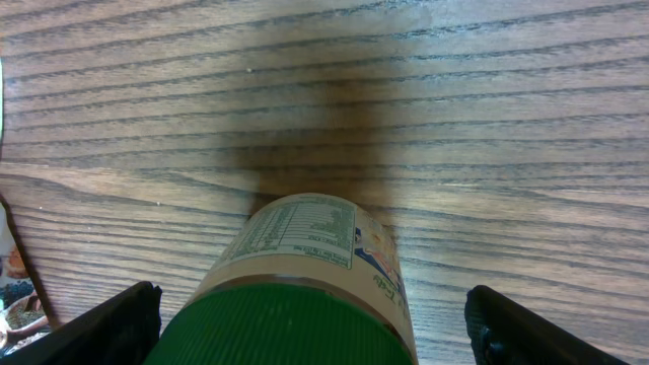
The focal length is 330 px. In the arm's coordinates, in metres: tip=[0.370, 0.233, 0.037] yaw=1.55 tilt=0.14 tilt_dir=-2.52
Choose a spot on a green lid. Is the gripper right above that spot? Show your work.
Green lid: at (260, 323)
Spot straight below the gripper: (330, 233)
Gap right in the image ~ -0.008 m
Gap up in the image ~ 0.017 m, ignoring height (the point only appears below the landing spot because of the viewpoint)
Image right, in the arm's axes = (cos(yaw), sin(yaw)) = (cos(1.55), sin(1.55)) = (0.021, 1.000)
Image up, in the arm's axes = (-sin(yaw), cos(yaw)) = (-1.000, 0.021)
Move = gap right * image right + gap up * image up = -0.008 * (0.021, 1.000) + 0.017 * (-1.000, 0.021) = (-0.017, -0.008) m
Target = tip + move = (0.370, 0.233) + (-0.017, -0.008) = (0.353, 0.225) m
Length of the move = sqrt((-0.017)**2 + (-0.008)**2) = 0.019 m
Lined up (within 0.02 m)? 0.019 < 0.02, so yes
